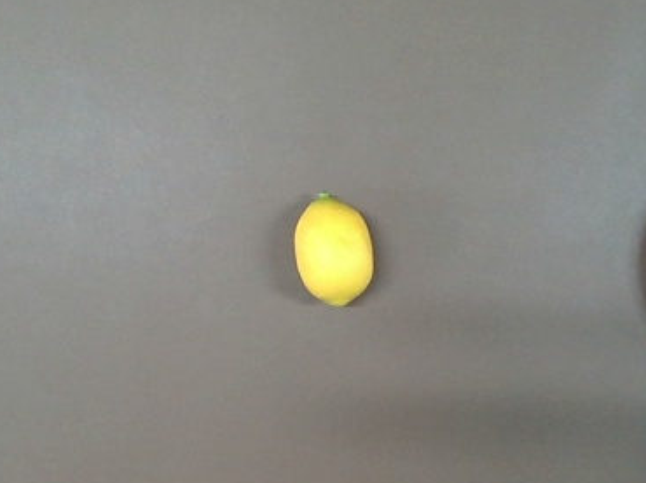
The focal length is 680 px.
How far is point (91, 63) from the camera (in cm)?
56.8
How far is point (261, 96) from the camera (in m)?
0.569
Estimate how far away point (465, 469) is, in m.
0.616
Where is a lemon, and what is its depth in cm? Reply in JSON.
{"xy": [332, 232], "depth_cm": 53.0}
